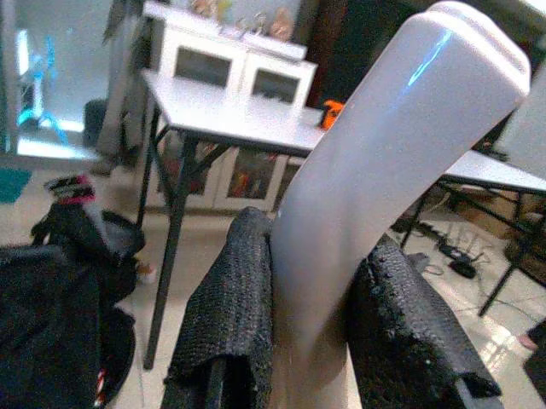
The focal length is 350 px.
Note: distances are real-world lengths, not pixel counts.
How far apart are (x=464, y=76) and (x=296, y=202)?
0.128 feet

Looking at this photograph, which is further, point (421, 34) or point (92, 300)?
point (92, 300)

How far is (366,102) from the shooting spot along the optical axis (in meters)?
0.068

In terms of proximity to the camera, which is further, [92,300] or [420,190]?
[92,300]

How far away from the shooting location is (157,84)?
0.937 meters

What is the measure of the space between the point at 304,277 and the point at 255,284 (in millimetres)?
13

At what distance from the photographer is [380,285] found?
0.065 metres

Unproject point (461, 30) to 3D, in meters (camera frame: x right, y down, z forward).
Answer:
(0.034, -0.031, 0.063)

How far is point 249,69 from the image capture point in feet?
4.771

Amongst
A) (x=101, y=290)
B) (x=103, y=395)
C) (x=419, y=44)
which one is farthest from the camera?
(x=101, y=290)

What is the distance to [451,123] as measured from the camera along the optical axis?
6.4 centimetres

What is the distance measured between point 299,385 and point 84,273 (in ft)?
3.074

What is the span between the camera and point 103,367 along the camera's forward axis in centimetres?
75.9

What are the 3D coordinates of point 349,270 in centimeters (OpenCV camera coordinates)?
(1.6, 1.4, 7.1)

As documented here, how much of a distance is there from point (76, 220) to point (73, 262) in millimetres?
117

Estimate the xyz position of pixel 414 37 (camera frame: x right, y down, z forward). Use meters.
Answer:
(0.027, -0.031, 0.065)

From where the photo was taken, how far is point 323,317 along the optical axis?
75mm

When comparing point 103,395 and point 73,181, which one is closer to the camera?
point 103,395

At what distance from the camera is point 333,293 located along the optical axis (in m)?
0.072

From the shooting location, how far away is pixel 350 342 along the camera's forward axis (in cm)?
7.3

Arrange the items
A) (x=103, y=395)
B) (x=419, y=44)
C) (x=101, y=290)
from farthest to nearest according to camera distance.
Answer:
(x=101, y=290) > (x=103, y=395) > (x=419, y=44)
